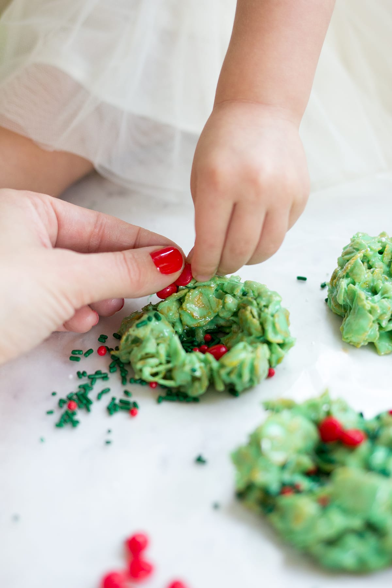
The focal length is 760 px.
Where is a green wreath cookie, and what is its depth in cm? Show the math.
Location: (214, 321)
Endpoints: (119, 350), (288, 323)
Span in the image = √((288 - 119)² + (350 - 323)²) = 171 px
True span ≈ 7.8 cm
Distance = focal length · true span / span in the image = 760 · 7.8 / 171 = 34.7 cm
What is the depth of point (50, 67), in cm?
41.7
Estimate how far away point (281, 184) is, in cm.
33.4
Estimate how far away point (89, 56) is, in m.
0.422
